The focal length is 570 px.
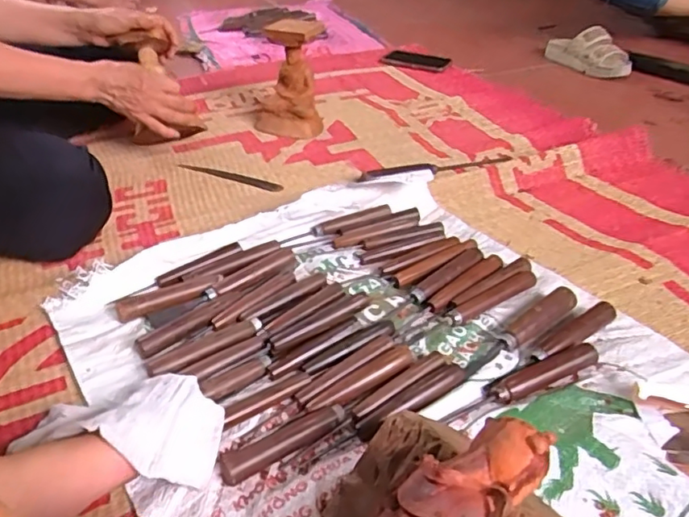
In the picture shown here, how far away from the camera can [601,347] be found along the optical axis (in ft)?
1.794

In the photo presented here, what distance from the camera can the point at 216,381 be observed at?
0.520 m

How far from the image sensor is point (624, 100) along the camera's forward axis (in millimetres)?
1100

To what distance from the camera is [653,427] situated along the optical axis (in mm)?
468

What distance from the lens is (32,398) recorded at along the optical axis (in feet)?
1.742

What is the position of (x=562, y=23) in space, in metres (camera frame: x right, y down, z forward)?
(0.569, -0.612, 1.483)

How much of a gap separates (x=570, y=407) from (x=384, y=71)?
95.3 centimetres

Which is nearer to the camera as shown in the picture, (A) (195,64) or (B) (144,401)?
(B) (144,401)

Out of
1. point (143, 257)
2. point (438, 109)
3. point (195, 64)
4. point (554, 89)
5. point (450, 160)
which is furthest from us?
point (195, 64)

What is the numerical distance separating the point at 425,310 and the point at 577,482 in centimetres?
22.2

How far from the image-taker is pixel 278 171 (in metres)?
0.886

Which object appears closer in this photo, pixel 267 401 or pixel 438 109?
pixel 267 401

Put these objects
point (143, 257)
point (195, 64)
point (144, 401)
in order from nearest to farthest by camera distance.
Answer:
point (144, 401) < point (143, 257) < point (195, 64)

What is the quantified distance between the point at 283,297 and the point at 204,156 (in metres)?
0.428

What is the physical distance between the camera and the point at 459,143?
95.8 centimetres

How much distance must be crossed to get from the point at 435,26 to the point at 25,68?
120.5 centimetres

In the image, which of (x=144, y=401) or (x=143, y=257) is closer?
(x=144, y=401)

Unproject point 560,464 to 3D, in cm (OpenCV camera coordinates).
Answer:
(16.6, 15.9, 43.9)

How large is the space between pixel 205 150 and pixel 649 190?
2.251 feet

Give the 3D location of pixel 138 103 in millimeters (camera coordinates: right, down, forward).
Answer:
(-304, -228, 843)

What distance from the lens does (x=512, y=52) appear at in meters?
1.511

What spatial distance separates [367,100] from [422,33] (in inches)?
25.85

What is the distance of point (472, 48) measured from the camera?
5.266ft
